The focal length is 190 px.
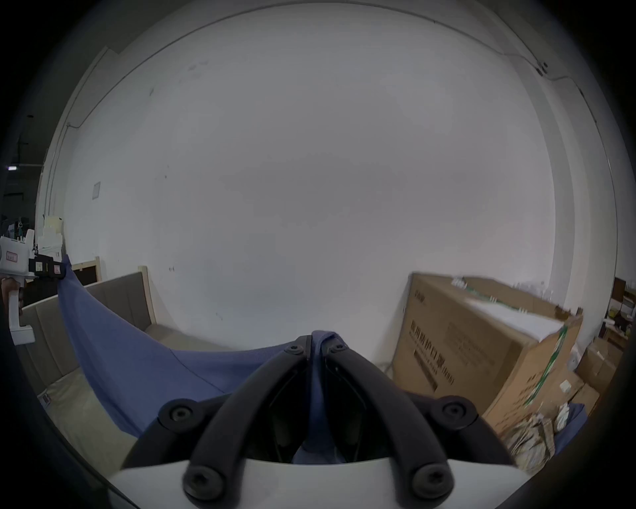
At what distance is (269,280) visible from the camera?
2.785 ft

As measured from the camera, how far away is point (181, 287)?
90.1 centimetres

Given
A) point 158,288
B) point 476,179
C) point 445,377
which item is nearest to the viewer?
point 445,377

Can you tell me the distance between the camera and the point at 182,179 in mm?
821

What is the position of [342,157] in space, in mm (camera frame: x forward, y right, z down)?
(754, 107, -426)

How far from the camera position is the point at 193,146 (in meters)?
0.79

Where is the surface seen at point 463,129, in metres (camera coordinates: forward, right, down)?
(0.665, 0.784, -0.678)

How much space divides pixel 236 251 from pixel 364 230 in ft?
1.93

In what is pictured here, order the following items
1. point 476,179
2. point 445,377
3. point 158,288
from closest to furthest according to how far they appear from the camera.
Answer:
point 445,377 → point 476,179 → point 158,288

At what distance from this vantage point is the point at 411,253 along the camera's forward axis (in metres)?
0.79

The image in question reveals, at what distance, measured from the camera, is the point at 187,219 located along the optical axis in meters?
0.85

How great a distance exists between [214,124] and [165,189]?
0.47m

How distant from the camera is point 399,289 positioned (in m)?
0.81

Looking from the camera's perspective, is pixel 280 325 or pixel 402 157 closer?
pixel 402 157

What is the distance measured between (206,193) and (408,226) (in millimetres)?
981

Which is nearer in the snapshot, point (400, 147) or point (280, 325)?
point (400, 147)

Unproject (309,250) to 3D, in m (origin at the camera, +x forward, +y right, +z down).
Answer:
(0.817, -0.037, -0.021)

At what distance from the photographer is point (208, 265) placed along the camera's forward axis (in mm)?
867

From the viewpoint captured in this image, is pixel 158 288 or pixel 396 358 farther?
pixel 158 288

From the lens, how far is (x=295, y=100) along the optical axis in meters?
0.73

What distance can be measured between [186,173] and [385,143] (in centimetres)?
103.0

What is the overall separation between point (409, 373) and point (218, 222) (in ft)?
3.59

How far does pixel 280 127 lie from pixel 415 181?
67.1cm
